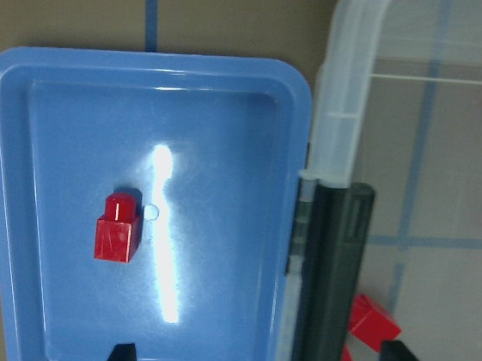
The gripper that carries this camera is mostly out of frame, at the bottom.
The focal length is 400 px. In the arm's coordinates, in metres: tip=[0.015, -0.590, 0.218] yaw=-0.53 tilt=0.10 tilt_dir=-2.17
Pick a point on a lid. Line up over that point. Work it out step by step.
Lid: at (202, 136)
Where the gripper would land: (241, 219)
Error right in the picture ≈ -0.034 m
Error up in the picture ≈ 0.078 m
Picture right, in the arm's axes = (cos(yaw), sin(yaw)) = (cos(-0.53), sin(-0.53)) = (0.863, -0.506)
Picture up, in the arm's axes = (-sin(yaw), cos(yaw)) = (0.506, 0.863)
Move = error right × picture right + error up × picture up = -0.034 × (0.863, -0.506) + 0.078 × (0.506, 0.863) = (0.010, 0.085) m
Goal = tip + move = (0.015, -0.590) + (0.010, 0.085) = (0.025, -0.505) m
Length of the move = √(0.010² + 0.085²) = 0.086 m
Lined up already (within 0.02 m)? 0.086 ≥ 0.02, so no
